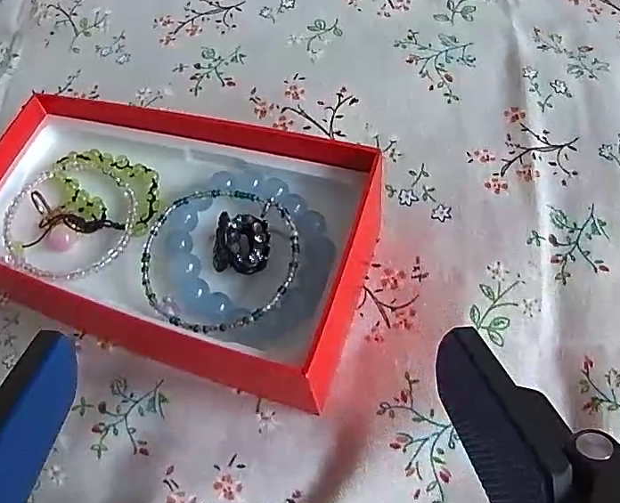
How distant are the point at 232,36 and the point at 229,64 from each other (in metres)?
0.027

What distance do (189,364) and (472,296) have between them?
118 millimetres

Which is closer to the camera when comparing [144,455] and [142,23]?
[144,455]

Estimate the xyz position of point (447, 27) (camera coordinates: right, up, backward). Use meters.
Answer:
(0.084, 0.130, -0.297)

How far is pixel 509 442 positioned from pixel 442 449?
11.9 cm

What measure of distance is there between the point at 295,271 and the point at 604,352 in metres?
0.134

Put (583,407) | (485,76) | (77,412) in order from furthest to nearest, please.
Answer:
(485,76) > (77,412) > (583,407)

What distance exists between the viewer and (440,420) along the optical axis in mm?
197

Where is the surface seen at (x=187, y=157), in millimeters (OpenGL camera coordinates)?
(-53, 41, -231)

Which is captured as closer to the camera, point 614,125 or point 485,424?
point 485,424

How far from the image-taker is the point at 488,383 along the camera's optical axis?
95mm

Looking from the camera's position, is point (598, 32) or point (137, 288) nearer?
point (137, 288)

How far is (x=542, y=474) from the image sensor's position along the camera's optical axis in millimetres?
73

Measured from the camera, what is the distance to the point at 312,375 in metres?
0.173

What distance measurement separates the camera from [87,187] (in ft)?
0.760

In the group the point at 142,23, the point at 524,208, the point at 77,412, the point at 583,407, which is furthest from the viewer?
the point at 142,23

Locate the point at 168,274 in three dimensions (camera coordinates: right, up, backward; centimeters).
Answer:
(-5.4, -0.9, -20.6)

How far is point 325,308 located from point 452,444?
0.077m

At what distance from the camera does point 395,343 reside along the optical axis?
0.221 m

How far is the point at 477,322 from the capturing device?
0.217 meters

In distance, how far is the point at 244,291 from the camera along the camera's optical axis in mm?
201

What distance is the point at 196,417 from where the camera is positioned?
21.0 centimetres

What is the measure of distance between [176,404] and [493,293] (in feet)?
0.452
